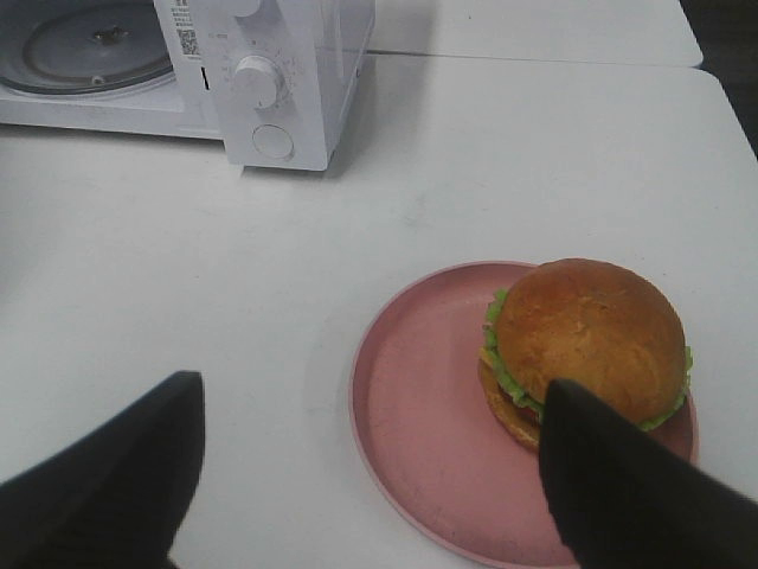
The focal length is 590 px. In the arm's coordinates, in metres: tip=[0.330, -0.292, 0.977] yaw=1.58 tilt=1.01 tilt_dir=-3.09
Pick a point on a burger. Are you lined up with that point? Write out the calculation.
Burger: at (586, 339)
Going straight down, the gripper lands: below the picture
Error right in the picture ≈ 0.102 m
Error up in the picture ≈ 0.105 m
Picture right, in the arm's axes = (cos(yaw), sin(yaw)) = (cos(1.58), sin(1.58)) = (-0.009, 1.000)
Picture up, in the arm's axes = (-sin(yaw), cos(yaw)) = (-1.000, -0.009)
Move = error right · picture right + error up · picture up = 0.102 · (-0.009, 1.000) + 0.105 · (-1.000, -0.009) = (-0.106, 0.101) m
Target = tip + move = (0.330, -0.292) + (-0.106, 0.101) = (0.224, -0.191) m
Length of the move = √((-0.106)² + 0.101²) = 0.146 m
Lined up (within 0.02 m)? 0.146 ≥ 0.02, so no
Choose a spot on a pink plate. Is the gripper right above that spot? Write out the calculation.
Pink plate: at (428, 427)
Going straight down, the gripper lands: below the picture
Error right in the picture ≈ 0.022 m
Error up in the picture ≈ 0.096 m
Picture right, in the arm's axes = (cos(yaw), sin(yaw)) = (cos(1.58), sin(1.58)) = (-0.009, 1.000)
Picture up, in the arm's axes = (-sin(yaw), cos(yaw)) = (-1.000, -0.009)
Move = error right · picture right + error up · picture up = 0.022 · (-0.009, 1.000) + 0.096 · (-1.000, -0.009) = (-0.096, 0.021) m
Target = tip + move = (0.330, -0.292) + (-0.096, 0.021) = (0.234, -0.271) m
Length of the move = √((-0.096)² + 0.021²) = 0.098 m
Lined up (within 0.02 m)? 0.098 ≥ 0.02, so no
